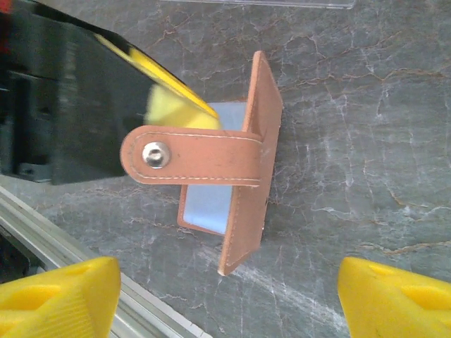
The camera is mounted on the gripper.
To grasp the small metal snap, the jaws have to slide left.
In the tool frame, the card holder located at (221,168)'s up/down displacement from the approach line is 3 cm up.
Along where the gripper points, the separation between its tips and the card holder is 2 cm.
